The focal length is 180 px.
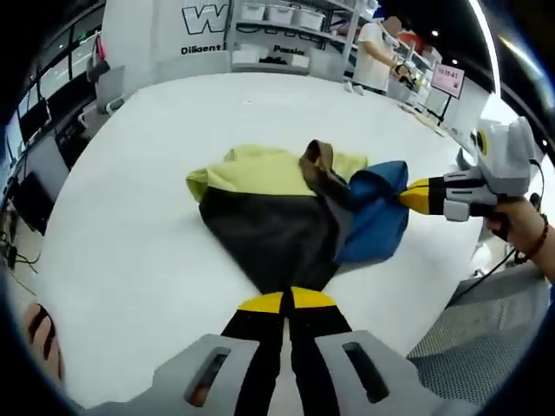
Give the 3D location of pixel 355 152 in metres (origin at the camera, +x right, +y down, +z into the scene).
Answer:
(0.148, -0.111, 0.335)

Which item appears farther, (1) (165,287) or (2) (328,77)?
(2) (328,77)

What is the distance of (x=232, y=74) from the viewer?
74.5 centimetres

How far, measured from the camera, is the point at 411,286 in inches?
6.49

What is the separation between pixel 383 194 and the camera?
0.188 metres

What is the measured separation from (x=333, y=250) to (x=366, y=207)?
0.065 m

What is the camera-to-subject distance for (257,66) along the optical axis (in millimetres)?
1578

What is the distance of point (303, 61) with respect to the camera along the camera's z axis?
177.2 cm

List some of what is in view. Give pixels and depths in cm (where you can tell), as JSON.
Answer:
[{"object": "brown strip", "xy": [319, 160], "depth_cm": 19.4}, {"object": "person", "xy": [377, 52]}, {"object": "blue panel", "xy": [377, 208], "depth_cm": 18.6}, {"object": "black panel", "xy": [269, 234], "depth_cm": 15.8}, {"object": "white table", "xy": [129, 242], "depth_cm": 14.9}, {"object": "pale yellow panel", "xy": [256, 169], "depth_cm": 17.3}]

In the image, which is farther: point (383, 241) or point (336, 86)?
point (336, 86)

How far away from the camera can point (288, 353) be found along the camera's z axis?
0.114 meters

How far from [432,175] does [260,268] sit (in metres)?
0.485

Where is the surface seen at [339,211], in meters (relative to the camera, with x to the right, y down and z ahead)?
(0.057, 0.004, 0.176)

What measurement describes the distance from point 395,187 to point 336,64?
7.979ft

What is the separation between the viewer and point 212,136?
0.296 metres

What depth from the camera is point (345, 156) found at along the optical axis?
0.217 m

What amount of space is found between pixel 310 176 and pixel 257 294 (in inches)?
4.98

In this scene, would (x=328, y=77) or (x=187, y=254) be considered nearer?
(x=187, y=254)
